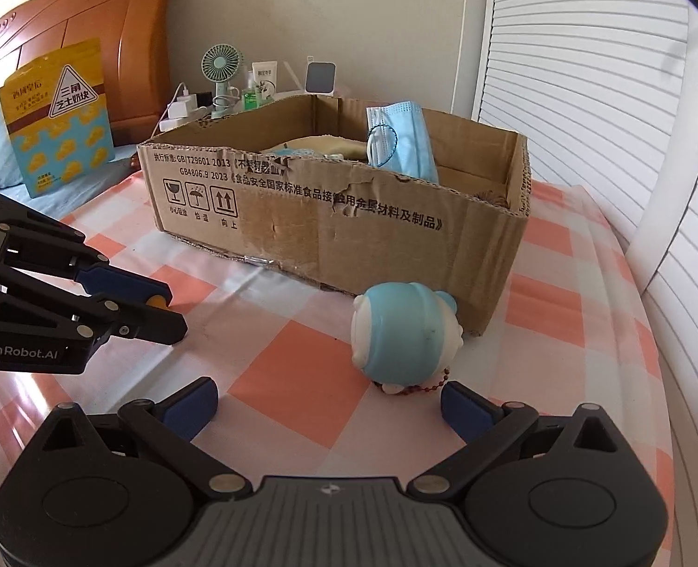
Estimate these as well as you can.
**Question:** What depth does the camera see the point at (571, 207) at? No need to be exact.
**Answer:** 13 inches

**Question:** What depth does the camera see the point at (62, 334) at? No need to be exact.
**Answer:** 3 inches

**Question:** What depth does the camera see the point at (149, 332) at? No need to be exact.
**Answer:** 6 inches

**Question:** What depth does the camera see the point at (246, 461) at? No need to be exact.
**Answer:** 5 inches

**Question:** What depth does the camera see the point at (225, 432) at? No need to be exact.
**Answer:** 5 inches

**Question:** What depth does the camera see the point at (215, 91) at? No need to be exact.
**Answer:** 34 inches

